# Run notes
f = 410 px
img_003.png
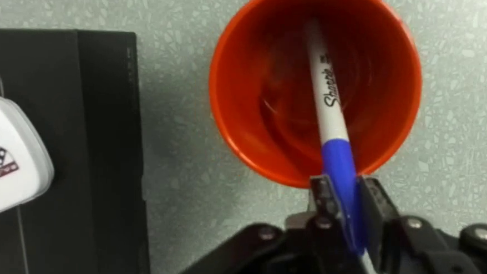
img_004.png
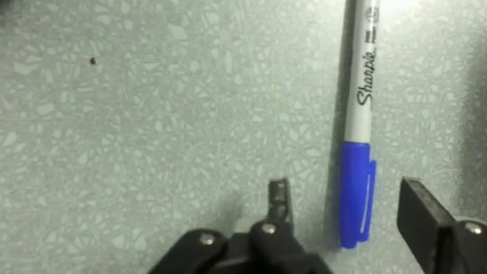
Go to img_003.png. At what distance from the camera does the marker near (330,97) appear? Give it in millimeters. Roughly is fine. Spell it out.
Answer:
One hundred eighty-nine millimetres
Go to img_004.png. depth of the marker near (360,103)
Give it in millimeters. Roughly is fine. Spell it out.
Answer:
One hundred eighty-seven millimetres
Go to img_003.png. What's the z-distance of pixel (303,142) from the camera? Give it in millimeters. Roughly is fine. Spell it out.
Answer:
Two hundred thirty-five millimetres
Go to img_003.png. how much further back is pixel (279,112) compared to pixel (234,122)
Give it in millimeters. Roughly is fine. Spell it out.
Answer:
Sixty-three millimetres
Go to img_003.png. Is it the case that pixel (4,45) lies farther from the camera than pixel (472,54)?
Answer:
No
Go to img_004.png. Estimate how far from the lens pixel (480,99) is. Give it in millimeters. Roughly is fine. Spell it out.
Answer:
Two hundred one millimetres
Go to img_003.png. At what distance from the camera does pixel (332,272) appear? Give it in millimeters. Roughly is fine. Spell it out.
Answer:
Ninety-four millimetres
